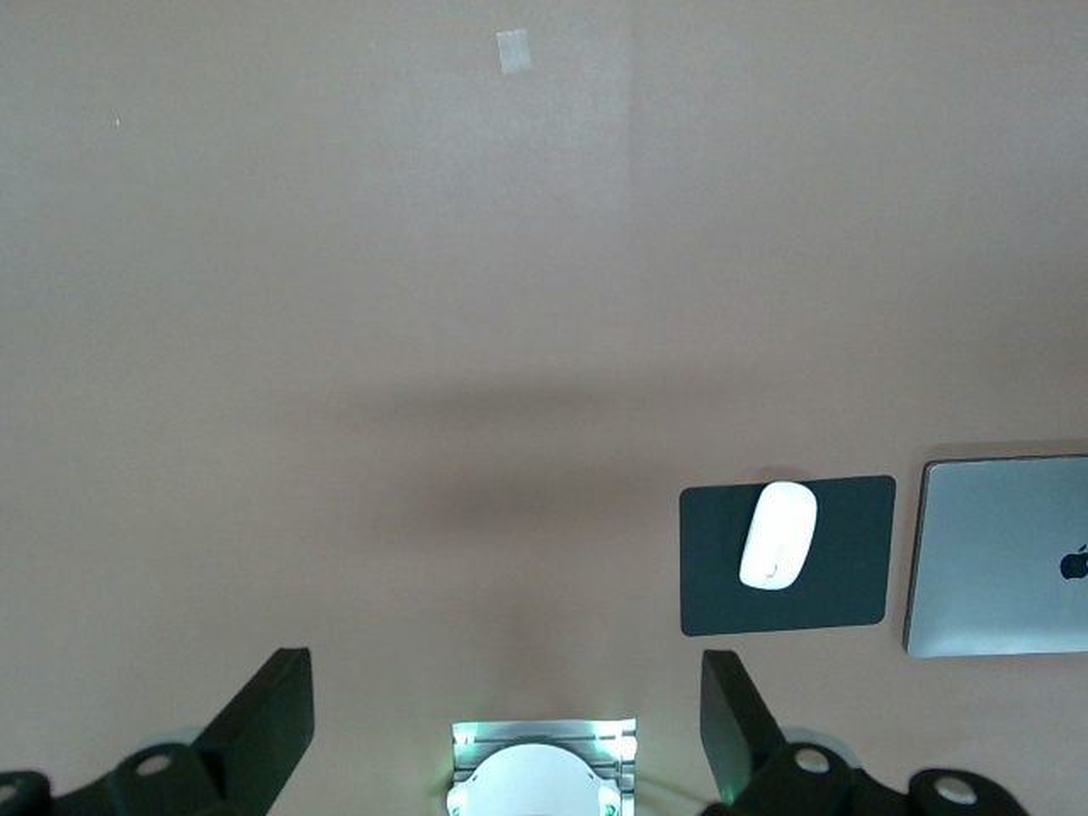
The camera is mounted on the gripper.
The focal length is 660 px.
1. Width across the mouse at pixel 781,536, please. Report lengths in meters. Return JSON.
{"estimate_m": 0.060}
2. how far away is the mouse at pixel 781,536 from the camera in this shot
Report lengths in meters. Return JSON.
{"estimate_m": 0.626}
